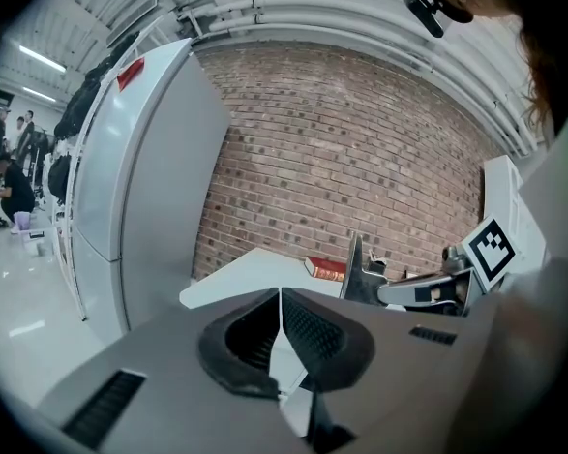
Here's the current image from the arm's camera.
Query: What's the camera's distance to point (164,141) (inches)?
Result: 15.2 inches.
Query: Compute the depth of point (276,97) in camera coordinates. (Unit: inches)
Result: 30.6 inches.
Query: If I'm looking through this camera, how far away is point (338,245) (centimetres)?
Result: 81.0 centimetres.
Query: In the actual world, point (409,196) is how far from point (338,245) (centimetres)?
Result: 56.0 centimetres.
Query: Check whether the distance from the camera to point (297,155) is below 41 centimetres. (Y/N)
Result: N.
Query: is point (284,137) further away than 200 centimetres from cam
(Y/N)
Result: N.
